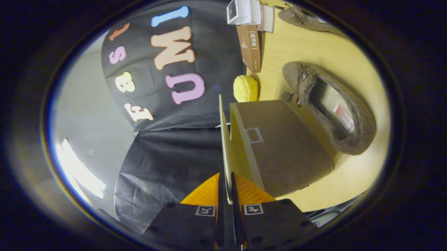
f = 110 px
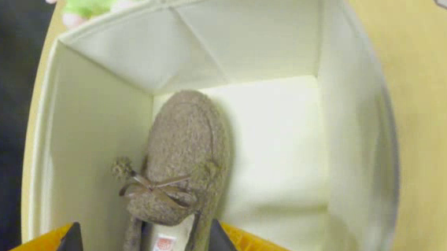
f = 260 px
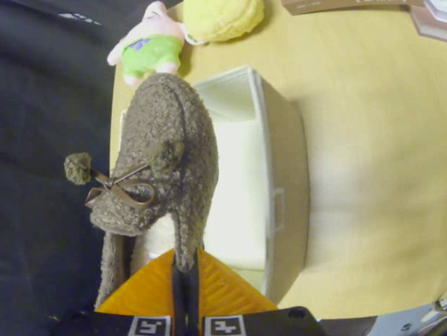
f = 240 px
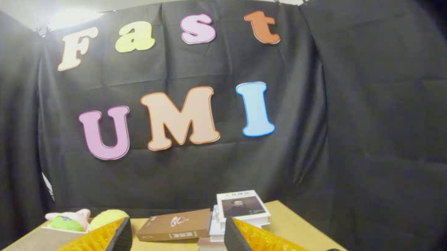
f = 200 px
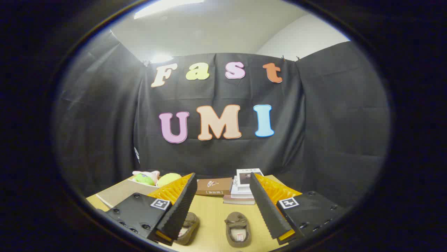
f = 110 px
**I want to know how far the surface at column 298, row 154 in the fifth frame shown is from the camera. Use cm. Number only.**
93.4

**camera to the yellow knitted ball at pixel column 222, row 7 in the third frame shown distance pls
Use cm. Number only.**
31.3

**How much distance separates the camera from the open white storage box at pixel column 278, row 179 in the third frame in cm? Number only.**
19.9

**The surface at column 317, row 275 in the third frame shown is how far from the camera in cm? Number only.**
31.2

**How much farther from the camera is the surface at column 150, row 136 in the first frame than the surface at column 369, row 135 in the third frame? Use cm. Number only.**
87.4

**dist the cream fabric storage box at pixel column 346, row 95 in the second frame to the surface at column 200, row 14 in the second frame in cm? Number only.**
11.1

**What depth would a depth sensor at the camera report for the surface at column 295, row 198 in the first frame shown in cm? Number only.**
25.7

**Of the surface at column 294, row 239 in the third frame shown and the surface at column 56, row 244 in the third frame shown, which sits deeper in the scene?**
surface at column 56, row 244 in the third frame shown

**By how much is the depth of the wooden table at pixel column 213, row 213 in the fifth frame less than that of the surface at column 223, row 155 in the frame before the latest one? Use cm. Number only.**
64.2

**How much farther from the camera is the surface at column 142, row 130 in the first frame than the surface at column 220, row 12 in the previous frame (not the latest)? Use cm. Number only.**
20.0

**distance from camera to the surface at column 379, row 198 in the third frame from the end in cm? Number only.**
27.6

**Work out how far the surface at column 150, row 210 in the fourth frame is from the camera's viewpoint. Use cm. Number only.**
98.1

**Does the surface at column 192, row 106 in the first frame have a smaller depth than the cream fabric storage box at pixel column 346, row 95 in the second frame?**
No.

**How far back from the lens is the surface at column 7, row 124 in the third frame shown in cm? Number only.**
47.0

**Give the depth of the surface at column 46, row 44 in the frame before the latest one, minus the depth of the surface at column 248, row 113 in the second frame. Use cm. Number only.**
68.0

